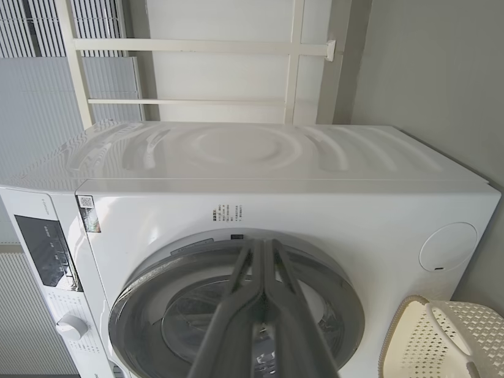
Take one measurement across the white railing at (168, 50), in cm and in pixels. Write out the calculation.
Actual size: about 93.2 cm
Edges: (66, 53), (334, 46)
Size in pixels = sqrt((334 - 66)^2 + (53 - 46)^2) = 268 px
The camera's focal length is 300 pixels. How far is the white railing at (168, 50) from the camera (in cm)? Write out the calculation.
Distance from the camera = focal length * actual size / size in pixels = 300 * 93.2 / 268 = 104.3 cm
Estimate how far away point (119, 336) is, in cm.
51.4
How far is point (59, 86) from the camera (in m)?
1.18
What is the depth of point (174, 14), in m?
1.07
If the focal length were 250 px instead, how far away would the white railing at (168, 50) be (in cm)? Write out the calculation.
Distance from the camera = focal length * actual size / size in pixels = 250 * 93.2 / 268 = 86.9 cm
